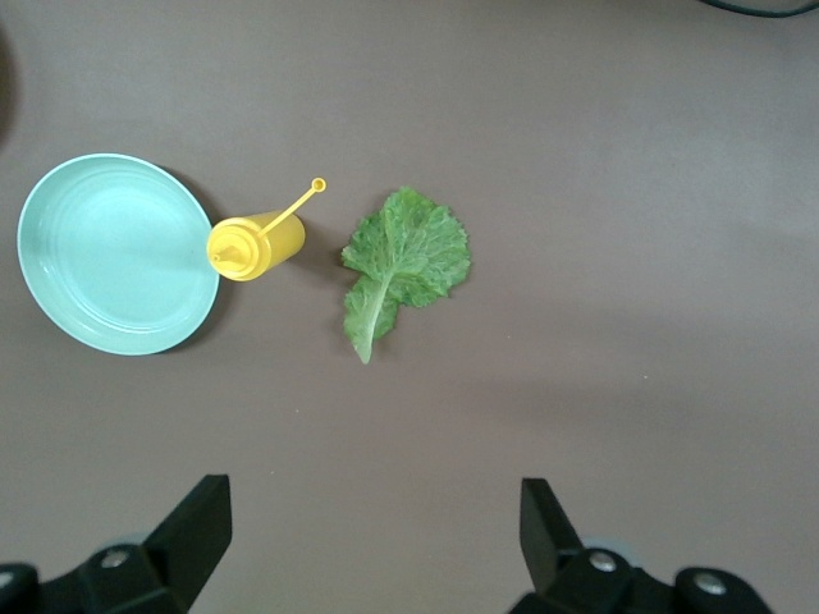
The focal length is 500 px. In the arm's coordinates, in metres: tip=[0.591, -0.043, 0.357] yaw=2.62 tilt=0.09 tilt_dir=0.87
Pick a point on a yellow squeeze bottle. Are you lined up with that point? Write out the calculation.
Yellow squeeze bottle: pixel (246, 246)
Spot straight below the gripper: (403, 299)
Gap right in the image ≈ -0.107 m
Gap up in the image ≈ 0.066 m
Image right, in the arm's axes = (cos(yaw), sin(yaw)) = (cos(2.62), sin(2.62)) = (-0.867, 0.498)
Image up, in the arm's axes = (-sin(yaw), cos(yaw)) = (-0.498, -0.867)
Move = gap right × image right + gap up × image up = -0.107 × (-0.867, 0.498) + 0.066 × (-0.498, -0.867) = (0.060, -0.111) m
Goal = tip + move = (0.591, -0.043) + (0.060, -0.111) = (0.651, -0.154) m
Distance to move = √(0.060² + (-0.111)²) = 0.126 m
Lined up (within 0.02 m)? 0.126 ≥ 0.02, so no
